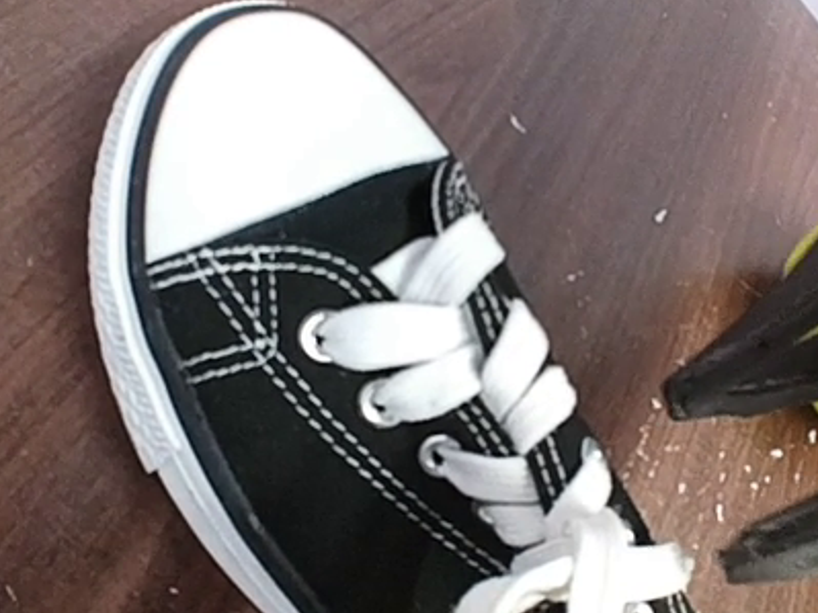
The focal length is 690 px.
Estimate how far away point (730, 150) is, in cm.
30.7
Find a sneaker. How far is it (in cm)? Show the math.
Position in the image: (343, 394)
Opposite edges: (218, 562), (556, 367)
Apparent size = sqrt((556 - 218)^2 + (562 - 367)^2) = 390 px
True size ≈ 7.4 cm
Distance from the camera = focal length * true size / apparent size = 690 * 7.4 / 390 = 13.1 cm
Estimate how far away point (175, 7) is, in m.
0.168
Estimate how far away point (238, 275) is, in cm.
11.8
